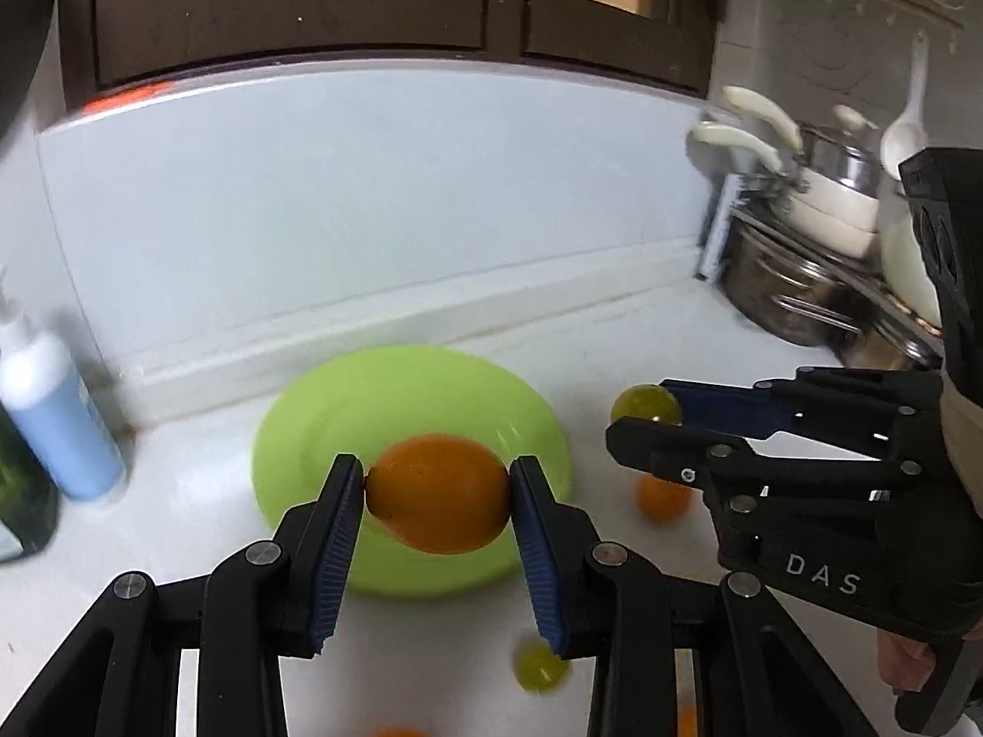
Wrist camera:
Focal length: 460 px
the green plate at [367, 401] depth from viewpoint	0.36 meters
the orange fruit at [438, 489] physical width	0.04 meters
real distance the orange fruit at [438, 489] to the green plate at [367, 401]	0.26 meters
